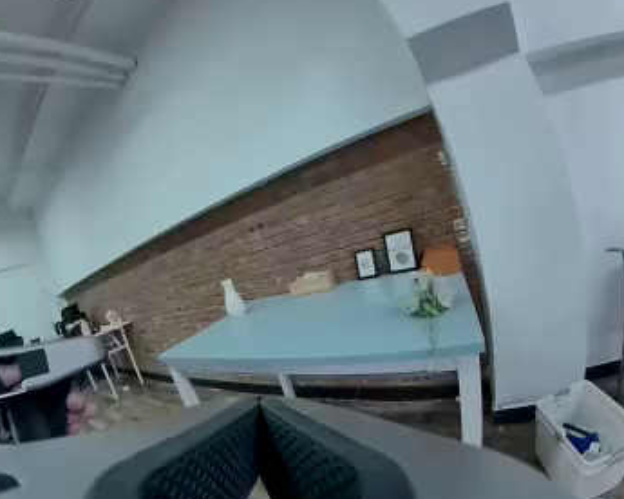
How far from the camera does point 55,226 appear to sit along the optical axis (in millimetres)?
2823

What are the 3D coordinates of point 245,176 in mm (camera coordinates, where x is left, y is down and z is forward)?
(371, -418, 1486)

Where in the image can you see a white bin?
(586, 440)

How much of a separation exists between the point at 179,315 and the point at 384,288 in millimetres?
1800

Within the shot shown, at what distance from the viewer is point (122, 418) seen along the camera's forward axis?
1818mm

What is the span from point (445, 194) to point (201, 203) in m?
1.396

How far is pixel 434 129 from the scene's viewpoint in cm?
120.5

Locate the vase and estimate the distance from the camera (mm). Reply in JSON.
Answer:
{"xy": [234, 301], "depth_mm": 1413}

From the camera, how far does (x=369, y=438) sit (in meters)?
0.071

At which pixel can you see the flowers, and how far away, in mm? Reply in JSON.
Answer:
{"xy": [425, 301], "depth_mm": 743}

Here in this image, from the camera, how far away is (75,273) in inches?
107.32

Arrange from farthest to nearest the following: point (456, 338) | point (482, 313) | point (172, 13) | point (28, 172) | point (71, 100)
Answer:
point (28, 172), point (71, 100), point (172, 13), point (482, 313), point (456, 338)

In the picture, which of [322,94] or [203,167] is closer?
[322,94]

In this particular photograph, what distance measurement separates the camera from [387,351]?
0.641m

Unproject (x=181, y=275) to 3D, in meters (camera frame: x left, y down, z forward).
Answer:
(1.052, 0.213, 2.047)

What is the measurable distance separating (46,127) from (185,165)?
221.7cm

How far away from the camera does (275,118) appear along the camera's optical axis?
1343 millimetres

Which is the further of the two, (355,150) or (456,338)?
(355,150)

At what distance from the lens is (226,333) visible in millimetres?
1143

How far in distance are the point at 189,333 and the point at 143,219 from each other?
1.051 m

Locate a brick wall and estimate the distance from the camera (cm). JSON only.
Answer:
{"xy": [286, 228], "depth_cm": 160.1}

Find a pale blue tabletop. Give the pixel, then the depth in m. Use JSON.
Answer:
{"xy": [324, 331], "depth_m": 0.886}
